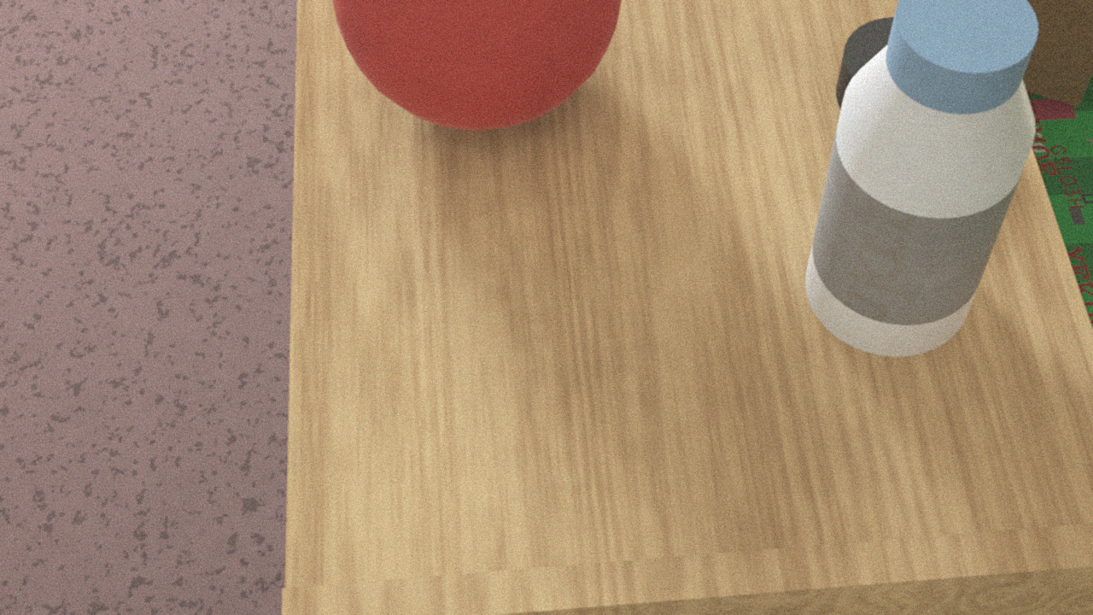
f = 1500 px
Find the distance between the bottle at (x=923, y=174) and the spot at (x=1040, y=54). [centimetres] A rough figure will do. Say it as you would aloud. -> Forty-eight centimetres.
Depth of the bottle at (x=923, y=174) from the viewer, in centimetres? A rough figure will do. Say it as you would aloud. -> Thirty-three centimetres.
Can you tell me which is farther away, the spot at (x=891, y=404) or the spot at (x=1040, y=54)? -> The spot at (x=1040, y=54).
